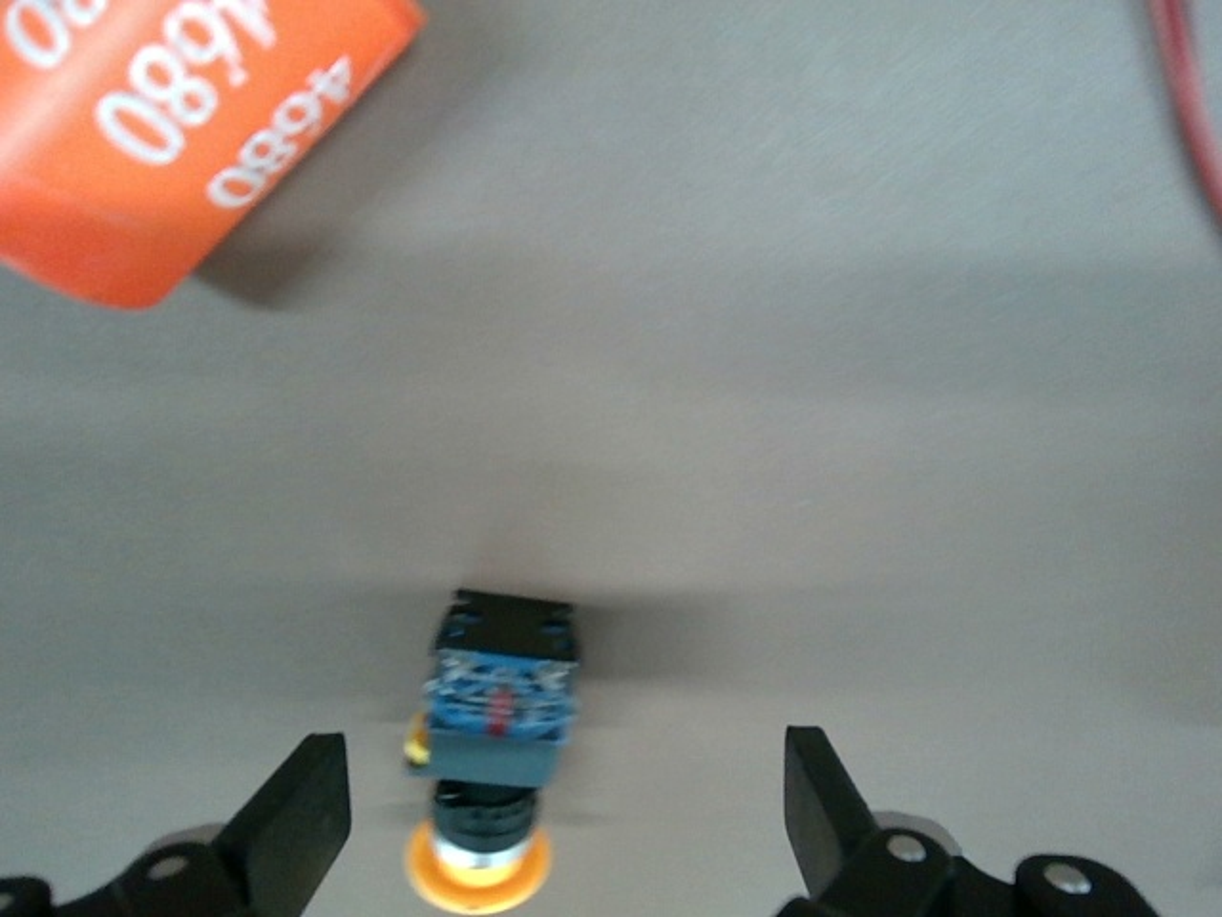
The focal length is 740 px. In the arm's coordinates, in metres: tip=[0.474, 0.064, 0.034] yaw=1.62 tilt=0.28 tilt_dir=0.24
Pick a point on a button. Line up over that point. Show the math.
Button: pixel (497, 715)
Going straight down, the gripper lands at: (570, 692)
Offset right in the image ≈ -0.018 m
Offset up in the image ≈ -0.005 m
Image right, in the arm's axes = (cos(yaw), sin(yaw)) = (cos(1.62), sin(1.62)) = (-0.049, 0.999)
Image up, in the arm's axes = (-sin(yaw), cos(yaw)) = (-0.999, -0.049)
Move = offset right × image right + offset up × image up = -0.018 × (-0.049, 0.999) + (-0.005) × (-0.999, -0.049) = (0.006, -0.018) m
New position = tip + move = (0.474, 0.064) + (0.006, -0.018) = (0.480, 0.046) m
Distance to move = √(0.006² + (-0.018)²) = 0.019 m
Lined up to begin with (within 0.02 m)? 0.019 < 0.02, so yes
